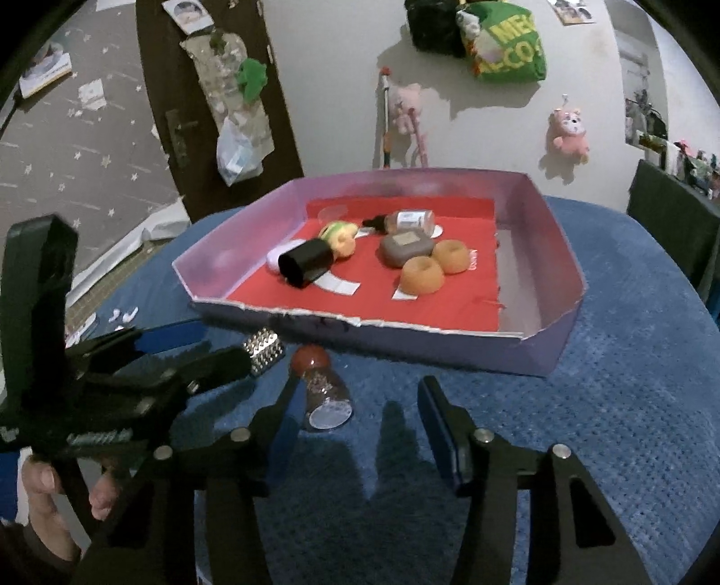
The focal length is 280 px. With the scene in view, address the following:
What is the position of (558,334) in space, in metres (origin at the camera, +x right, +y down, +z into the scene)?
(0.101, 0.011, 0.114)

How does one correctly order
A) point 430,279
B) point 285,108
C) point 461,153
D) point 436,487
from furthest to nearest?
point 285,108 → point 461,153 → point 430,279 → point 436,487

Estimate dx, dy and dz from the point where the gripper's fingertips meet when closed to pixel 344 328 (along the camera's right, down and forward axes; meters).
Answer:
(-0.011, -0.027, 0.035)

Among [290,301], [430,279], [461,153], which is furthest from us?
[461,153]

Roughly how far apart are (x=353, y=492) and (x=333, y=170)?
1.59 meters

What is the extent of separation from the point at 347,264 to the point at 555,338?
0.21 meters

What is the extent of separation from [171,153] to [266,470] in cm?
114.5

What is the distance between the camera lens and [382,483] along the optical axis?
0.12 meters

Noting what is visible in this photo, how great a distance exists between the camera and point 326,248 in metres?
0.26

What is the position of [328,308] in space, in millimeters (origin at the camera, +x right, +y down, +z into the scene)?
(-27, -4, 229)

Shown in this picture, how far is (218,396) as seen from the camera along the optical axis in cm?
17.9

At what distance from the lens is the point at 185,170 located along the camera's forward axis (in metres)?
0.81

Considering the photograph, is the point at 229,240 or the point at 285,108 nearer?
the point at 229,240

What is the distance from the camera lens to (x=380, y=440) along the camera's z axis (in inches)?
5.44

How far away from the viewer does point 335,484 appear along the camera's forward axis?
0.12 m

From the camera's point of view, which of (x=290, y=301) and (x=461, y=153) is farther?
(x=461, y=153)

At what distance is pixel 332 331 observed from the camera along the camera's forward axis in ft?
0.57

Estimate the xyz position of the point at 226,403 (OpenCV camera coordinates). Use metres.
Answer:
(-0.097, 0.065, 0.174)

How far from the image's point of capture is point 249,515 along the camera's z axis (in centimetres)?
4.9

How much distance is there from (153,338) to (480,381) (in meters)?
0.23

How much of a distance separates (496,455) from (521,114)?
136.3 centimetres

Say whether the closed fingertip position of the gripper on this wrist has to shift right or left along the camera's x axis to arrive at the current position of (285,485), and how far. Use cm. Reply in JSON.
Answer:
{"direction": "left", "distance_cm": 4.2}

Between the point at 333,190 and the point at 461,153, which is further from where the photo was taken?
the point at 461,153

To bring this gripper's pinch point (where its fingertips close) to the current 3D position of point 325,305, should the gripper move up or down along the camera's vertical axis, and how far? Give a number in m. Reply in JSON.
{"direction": "up", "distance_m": 0.042}

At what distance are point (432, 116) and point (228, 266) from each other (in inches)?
48.08

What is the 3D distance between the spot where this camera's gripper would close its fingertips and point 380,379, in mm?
41

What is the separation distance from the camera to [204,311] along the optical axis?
22.9cm
